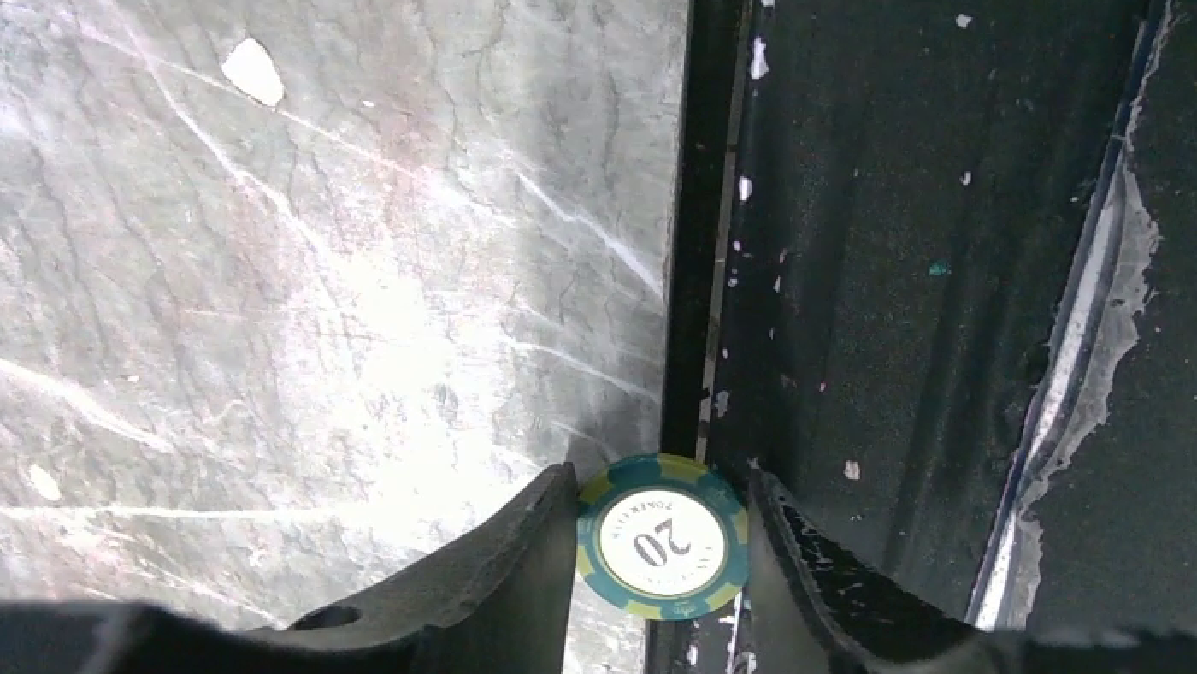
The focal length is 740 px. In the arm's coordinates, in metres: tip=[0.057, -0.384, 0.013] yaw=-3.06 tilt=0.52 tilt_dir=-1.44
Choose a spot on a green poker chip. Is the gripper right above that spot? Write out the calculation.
Green poker chip: pixel (664, 515)
Where the gripper would land: (665, 486)
Error right in the image ≈ 0.001 m
Error up in the image ≈ -0.002 m
Image right, in the arm's axes = (cos(yaw), sin(yaw)) = (cos(-3.06), sin(-3.06)) = (-0.997, -0.082)
Image up, in the arm's axes = (-sin(yaw), cos(yaw)) = (0.082, -0.997)
Move = error right × image right + error up × image up = 0.001 × (-0.997, -0.082) + (-0.002) × (0.082, -0.997) = (-0.001, 0.002) m
New position = tip + move = (0.057, -0.384) + (-0.001, 0.002) = (0.056, -0.382) m
Distance to move = √((-0.001)² + 0.002²) = 0.002 m
Lined up (within 0.02 m)? 0.002 < 0.02, so yes
